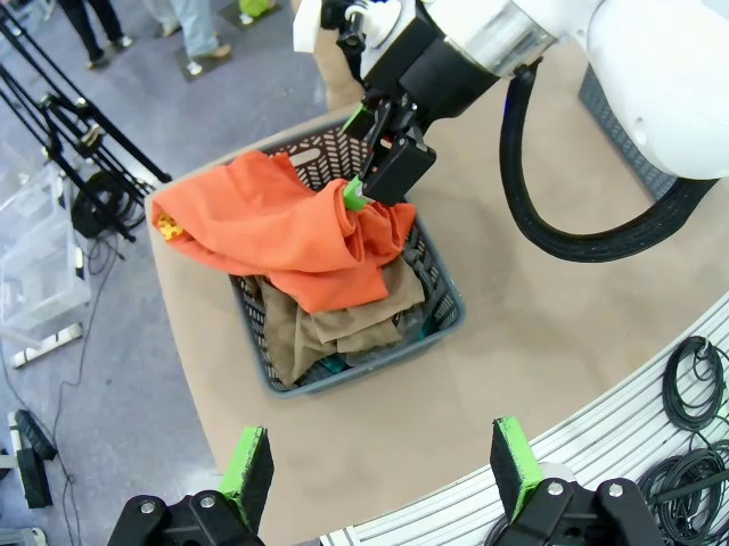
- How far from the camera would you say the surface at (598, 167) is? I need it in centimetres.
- It's 60.4 centimetres away.
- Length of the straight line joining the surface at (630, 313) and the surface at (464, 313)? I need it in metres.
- I get 0.316 metres.
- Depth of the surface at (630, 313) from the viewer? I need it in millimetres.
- 532 millimetres from the camera.
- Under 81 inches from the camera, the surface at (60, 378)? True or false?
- true
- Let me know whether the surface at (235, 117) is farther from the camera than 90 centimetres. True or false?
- true
